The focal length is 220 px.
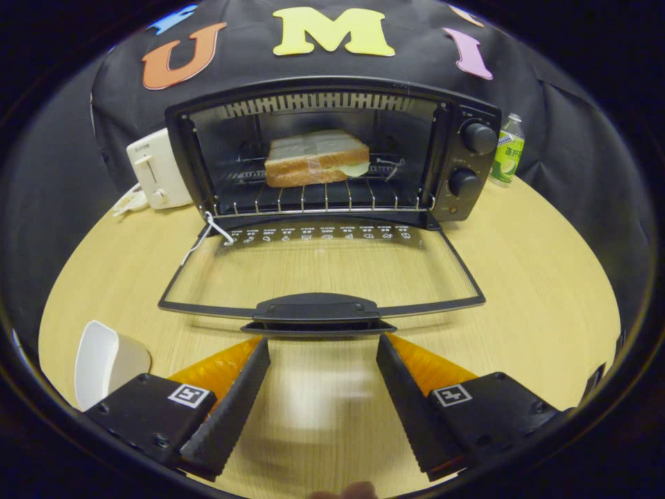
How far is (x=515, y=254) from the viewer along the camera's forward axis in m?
0.231

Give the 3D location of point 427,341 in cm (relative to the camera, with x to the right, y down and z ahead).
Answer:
(8.0, 8.7, 15.9)

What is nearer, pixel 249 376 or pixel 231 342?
pixel 249 376

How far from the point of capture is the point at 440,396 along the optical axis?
6.0cm

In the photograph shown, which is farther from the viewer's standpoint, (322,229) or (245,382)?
(322,229)

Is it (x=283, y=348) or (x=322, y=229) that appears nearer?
(x=283, y=348)

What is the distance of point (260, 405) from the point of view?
11.6 cm

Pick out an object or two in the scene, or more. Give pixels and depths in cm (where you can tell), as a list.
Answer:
- green bottle (507, 150)
- table (533, 277)
- white dish (104, 361)
- wrapped sandwich (316, 159)
- black toaster oven (464, 159): 17.2 cm
- wire rack (326, 197)

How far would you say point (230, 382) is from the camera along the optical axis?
0.081 m

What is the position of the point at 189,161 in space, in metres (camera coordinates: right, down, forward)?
(-0.149, -0.107, 0.181)

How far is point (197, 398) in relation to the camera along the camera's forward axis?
54 millimetres

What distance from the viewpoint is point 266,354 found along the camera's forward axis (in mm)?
132

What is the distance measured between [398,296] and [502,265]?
6.33 inches

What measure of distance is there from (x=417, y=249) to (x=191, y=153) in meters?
0.269

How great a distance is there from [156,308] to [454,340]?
0.298m

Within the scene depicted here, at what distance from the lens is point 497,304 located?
0.588 ft

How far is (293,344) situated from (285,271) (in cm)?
8.2

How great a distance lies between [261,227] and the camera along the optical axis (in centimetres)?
26.0
